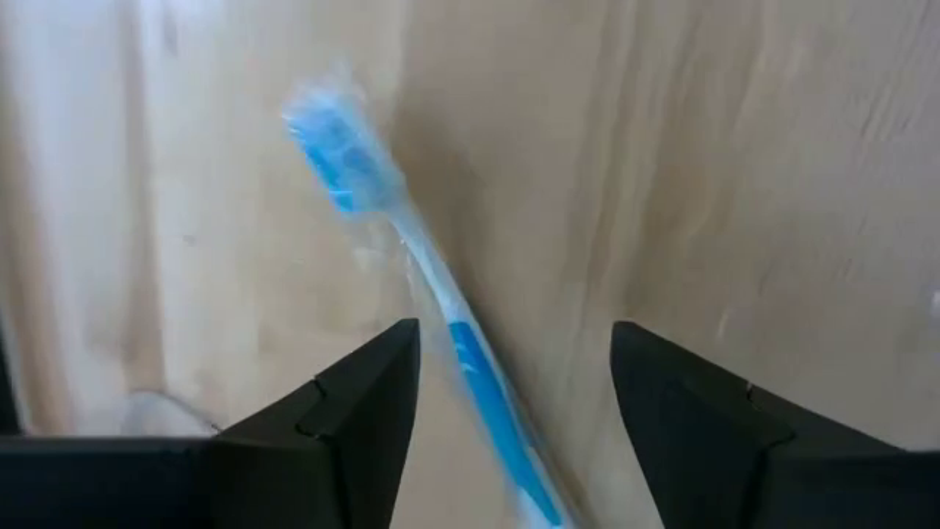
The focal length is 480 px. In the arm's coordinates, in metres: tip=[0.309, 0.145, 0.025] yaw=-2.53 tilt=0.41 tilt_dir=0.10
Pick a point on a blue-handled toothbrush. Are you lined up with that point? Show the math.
Blue-handled toothbrush: at (444, 299)
Where the gripper would land: (537, 329)
Gap right in the picture ~ -0.025 m
Gap up in the picture ~ 0.008 m
Picture right, in the arm's axes = (cos(yaw), sin(yaw)) = (cos(-2.53), sin(-2.53)) = (-0.819, -0.574)
Picture up, in the arm's axes = (-sin(yaw), cos(yaw)) = (0.574, -0.819)
Move = gap right * picture right + gap up * picture up = -0.025 * (-0.819, -0.574) + 0.008 * (0.574, -0.819) = (0.025, 0.008) m
Target = tip + move = (0.309, 0.145) + (0.025, 0.008) = (0.334, 0.153) m
Length of the move = sqrt(0.025**2 + 0.008**2) = 0.026 m
Lined up (within 0.02 m)? 0.026 >= 0.02, so no
